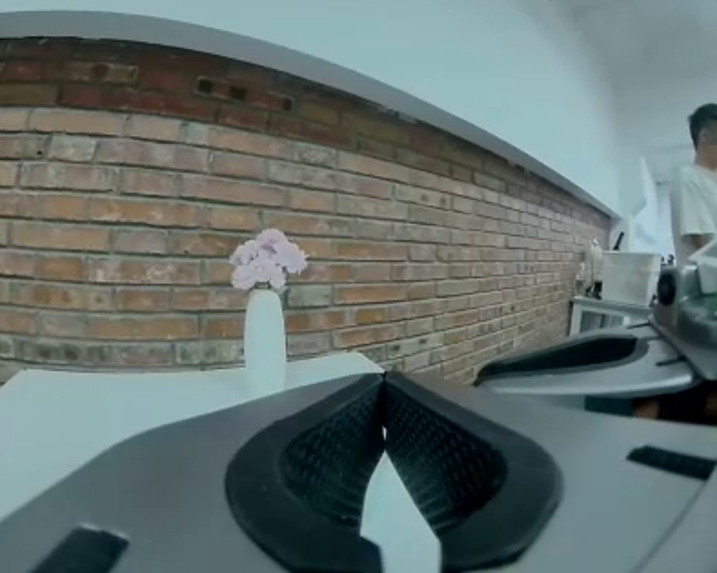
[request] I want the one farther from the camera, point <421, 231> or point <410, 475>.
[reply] point <421, 231>
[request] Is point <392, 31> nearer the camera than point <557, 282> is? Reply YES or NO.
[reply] YES
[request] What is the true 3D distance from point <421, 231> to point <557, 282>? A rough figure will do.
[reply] 112 cm
